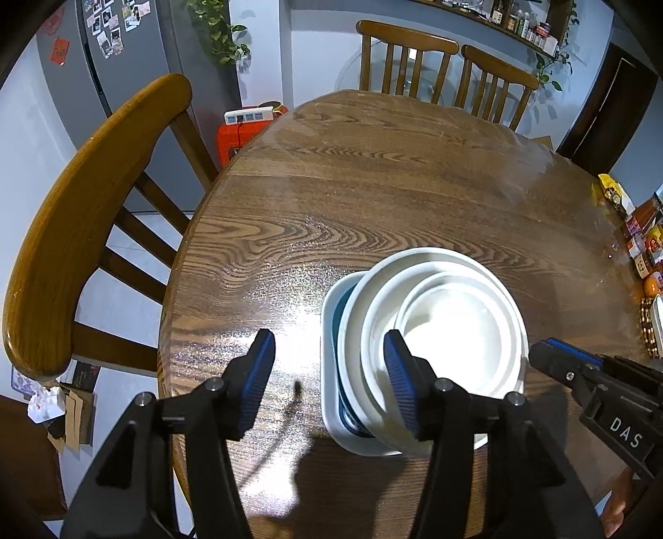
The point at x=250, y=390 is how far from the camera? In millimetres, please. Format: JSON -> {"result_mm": 82}
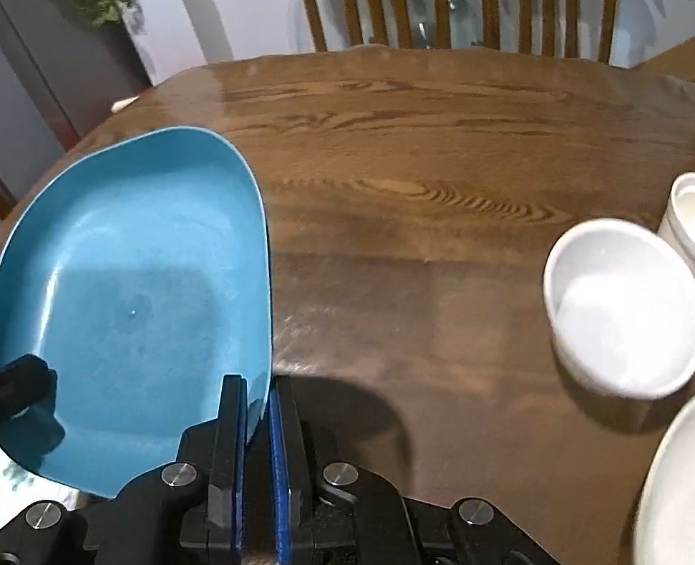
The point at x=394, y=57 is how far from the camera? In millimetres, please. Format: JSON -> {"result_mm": 485}
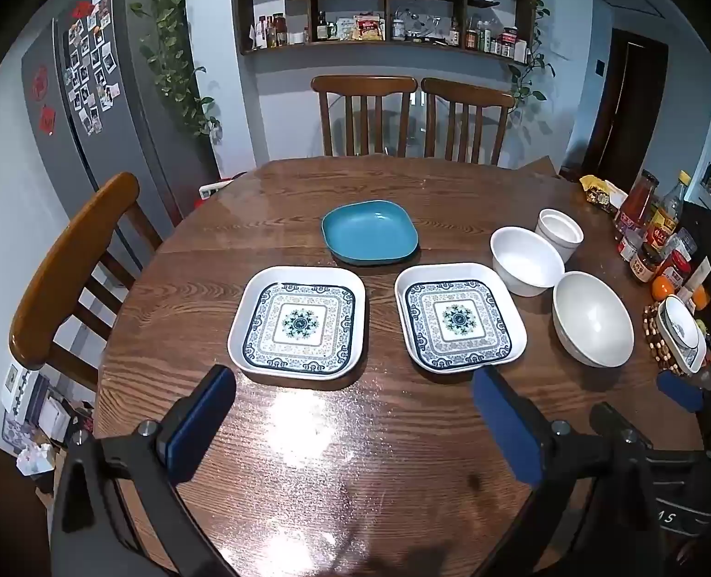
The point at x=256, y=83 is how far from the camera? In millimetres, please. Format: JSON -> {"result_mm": 1057}
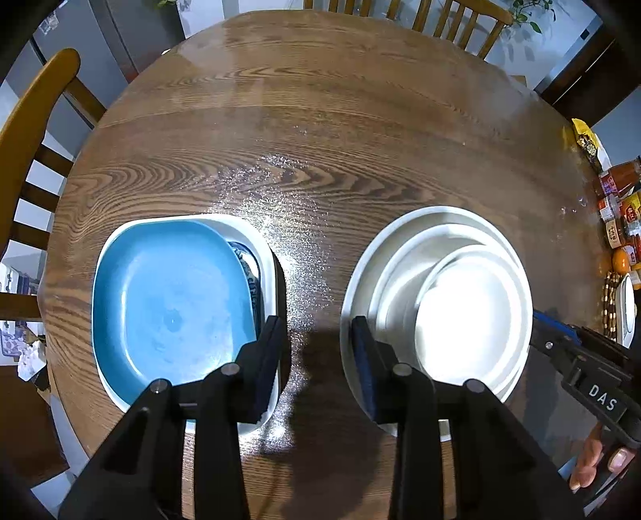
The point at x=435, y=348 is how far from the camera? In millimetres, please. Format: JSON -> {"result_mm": 118}
